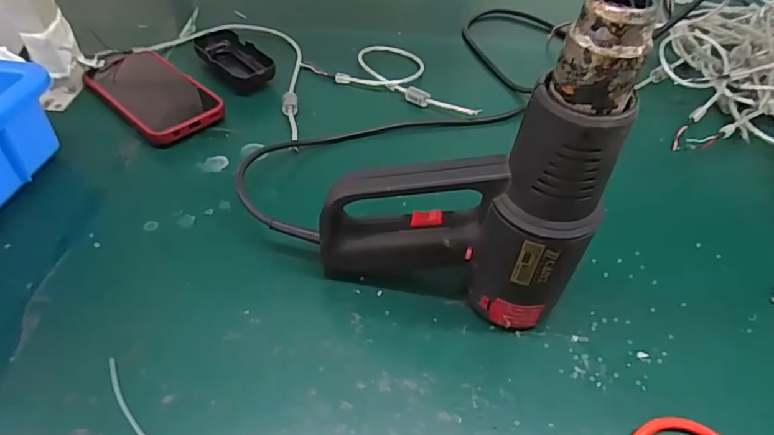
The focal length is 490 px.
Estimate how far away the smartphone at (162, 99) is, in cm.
52.4
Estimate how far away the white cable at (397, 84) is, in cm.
58.1
